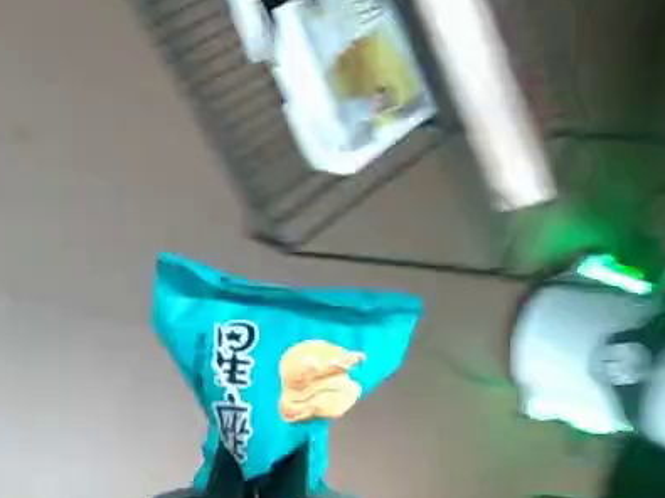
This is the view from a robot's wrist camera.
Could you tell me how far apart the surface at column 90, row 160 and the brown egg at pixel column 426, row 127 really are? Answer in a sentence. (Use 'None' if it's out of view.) None
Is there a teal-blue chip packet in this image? Yes
